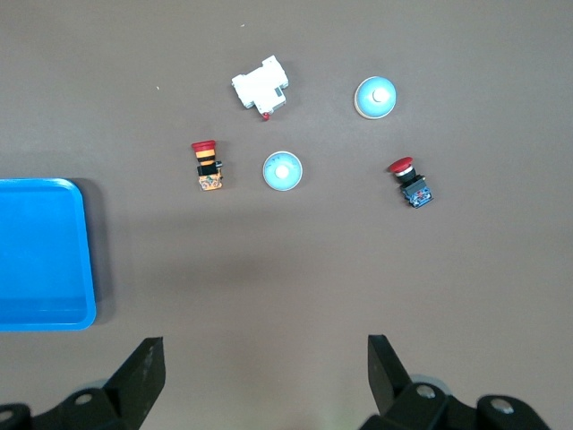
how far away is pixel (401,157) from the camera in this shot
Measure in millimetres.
565 millimetres
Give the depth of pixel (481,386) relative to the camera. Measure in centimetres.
62.9 centimetres
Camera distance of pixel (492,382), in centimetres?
62.6 centimetres
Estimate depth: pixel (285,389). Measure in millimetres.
639 millimetres
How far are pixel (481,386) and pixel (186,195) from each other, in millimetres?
630 millimetres
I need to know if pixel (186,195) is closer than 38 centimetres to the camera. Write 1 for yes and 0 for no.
0
